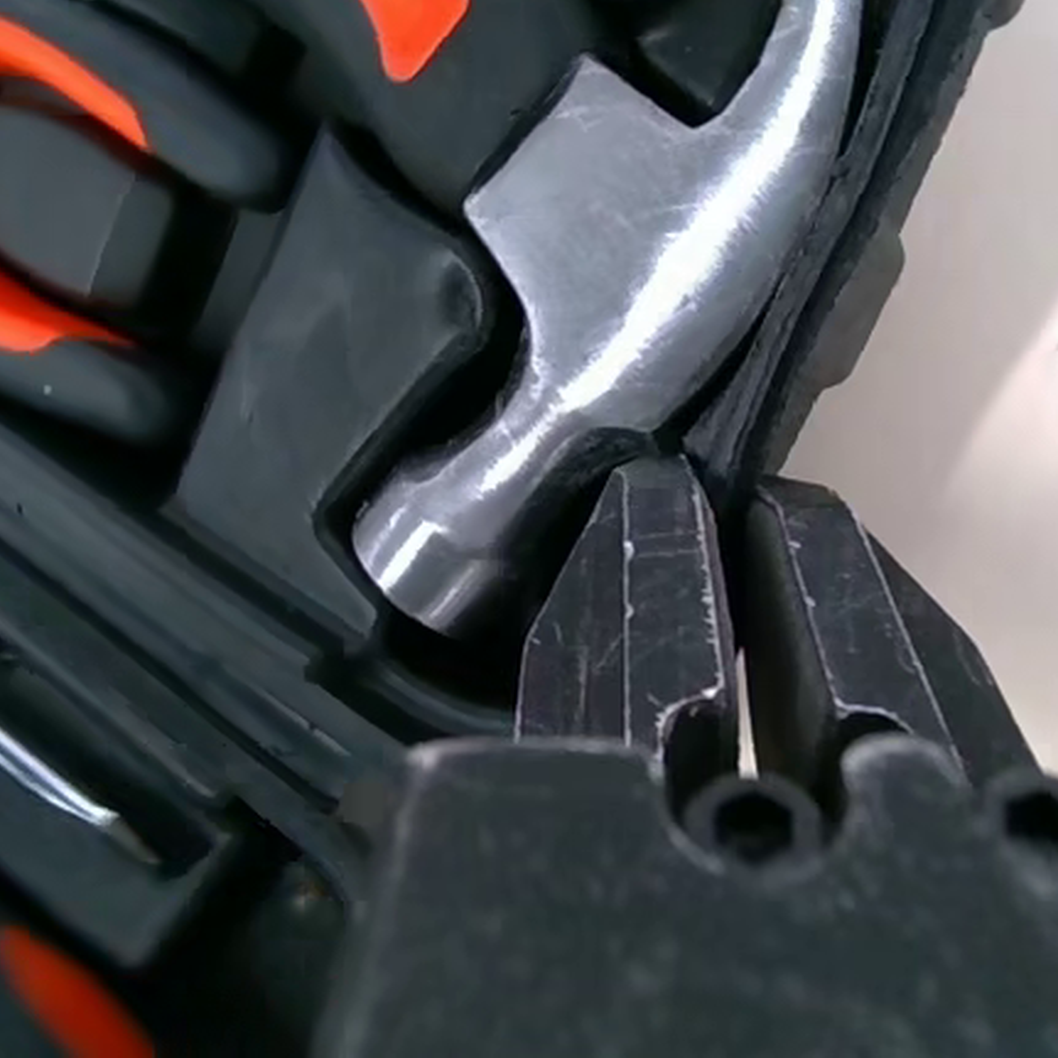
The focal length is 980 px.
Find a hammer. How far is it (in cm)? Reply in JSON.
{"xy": [639, 229], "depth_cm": 9.8}
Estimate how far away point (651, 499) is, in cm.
9.4
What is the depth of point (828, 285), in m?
0.098
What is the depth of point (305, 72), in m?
0.125
